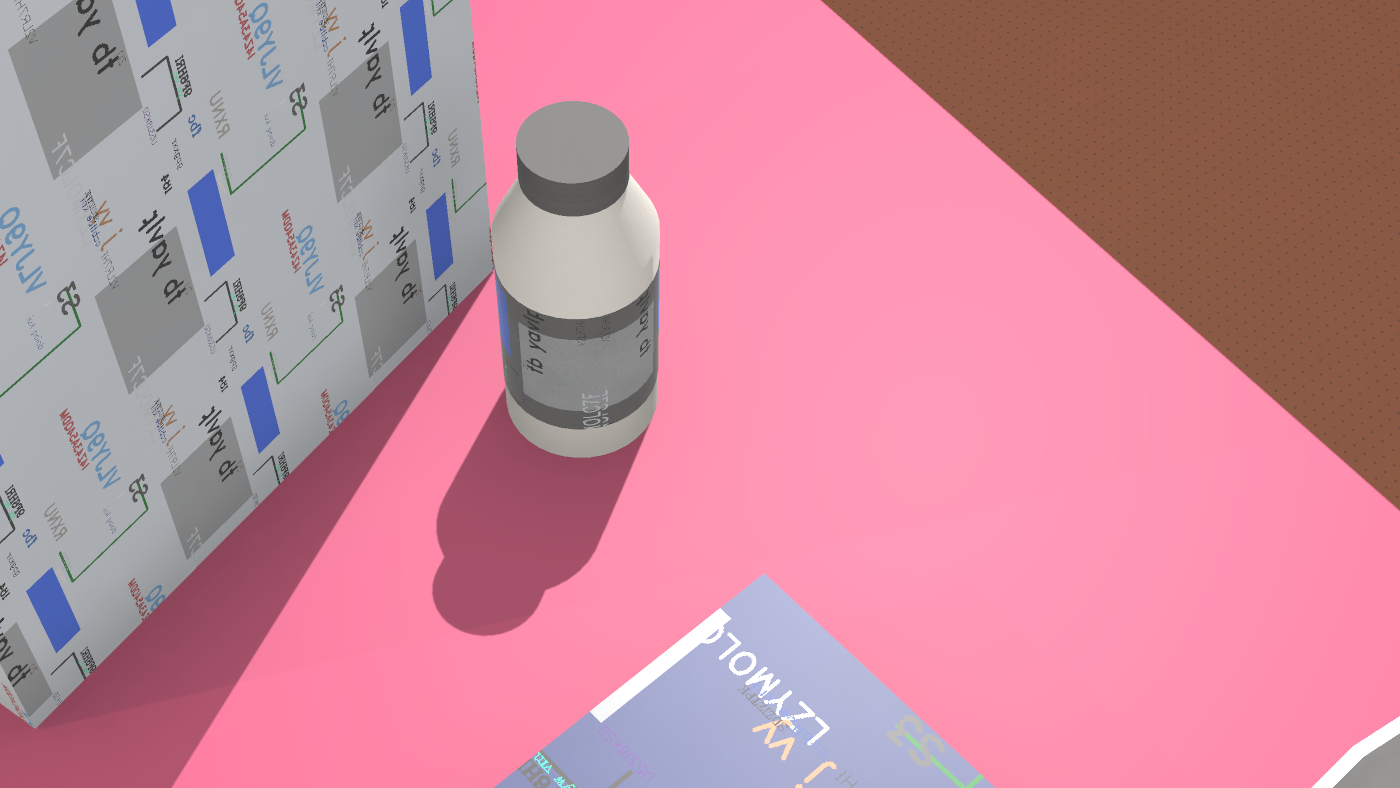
Jaw opening for the bottle? Round it.
5 cm
